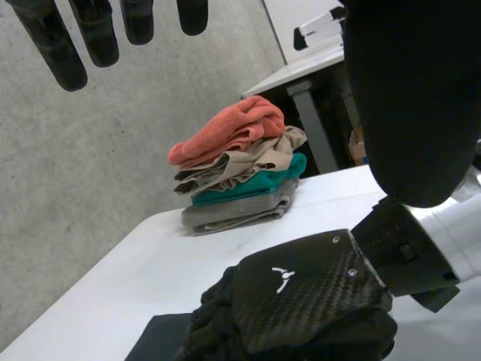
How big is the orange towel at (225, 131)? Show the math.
True size ≈ 23.6 cm
Opposite edges: (168, 155), (279, 110)
Apparent size = sqrt((279 - 168)^2 + (155 - 110)^2) = 120 px
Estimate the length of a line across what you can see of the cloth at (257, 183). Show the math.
True size ≈ 21.0 cm
Opposite edges: (208, 204), (305, 164)
Apparent size = sqrt((305 - 208)^2 + (204 - 164)^2) = 105 px
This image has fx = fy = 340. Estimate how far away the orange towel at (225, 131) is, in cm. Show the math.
Distance = focal length * true size / apparent size = 340 * 23.6 / 120 = 66.9 cm
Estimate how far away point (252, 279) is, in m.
0.235
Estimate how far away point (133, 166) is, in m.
0.982
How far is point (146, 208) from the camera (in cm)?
98.5
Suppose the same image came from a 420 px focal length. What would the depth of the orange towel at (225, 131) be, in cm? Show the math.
Distance = focal length * true size / apparent size = 420 * 23.6 / 120 = 82.6 cm
